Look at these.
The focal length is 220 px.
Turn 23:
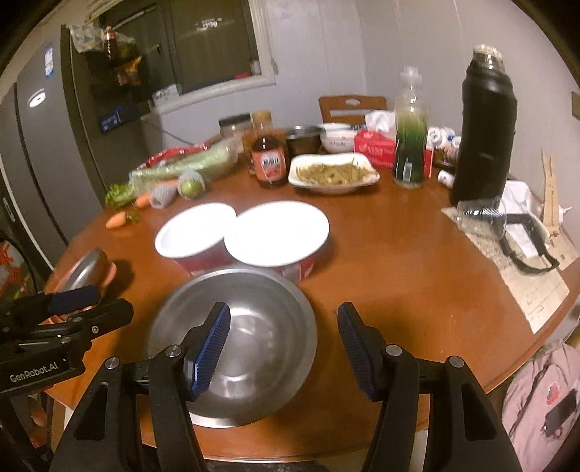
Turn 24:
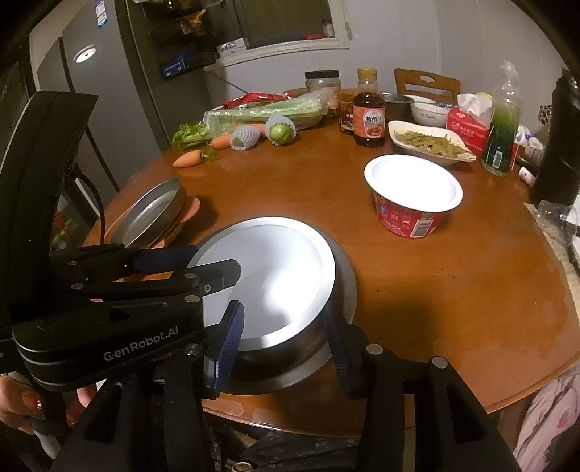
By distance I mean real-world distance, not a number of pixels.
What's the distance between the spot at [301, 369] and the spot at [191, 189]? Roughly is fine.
Roughly 0.35 m.
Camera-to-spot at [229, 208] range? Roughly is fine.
Roughly 0.30 m.
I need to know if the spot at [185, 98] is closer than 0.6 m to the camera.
No.
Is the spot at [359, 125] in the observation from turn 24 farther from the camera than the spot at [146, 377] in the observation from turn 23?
Yes.
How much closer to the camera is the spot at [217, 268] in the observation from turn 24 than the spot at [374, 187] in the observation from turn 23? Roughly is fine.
0.25 m.
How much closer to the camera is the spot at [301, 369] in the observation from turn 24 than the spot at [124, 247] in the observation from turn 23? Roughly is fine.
0.24 m.
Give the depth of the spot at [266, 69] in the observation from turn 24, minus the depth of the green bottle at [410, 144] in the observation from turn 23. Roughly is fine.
0.74 m.
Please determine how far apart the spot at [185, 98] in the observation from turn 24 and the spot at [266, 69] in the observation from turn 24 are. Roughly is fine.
Roughly 0.54 m.
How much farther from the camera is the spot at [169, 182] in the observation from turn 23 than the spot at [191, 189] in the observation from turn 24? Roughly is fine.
0.10 m.
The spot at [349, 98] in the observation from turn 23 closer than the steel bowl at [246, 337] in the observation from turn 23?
No.
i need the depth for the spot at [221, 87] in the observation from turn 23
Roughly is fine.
Roughly 1.09 m.
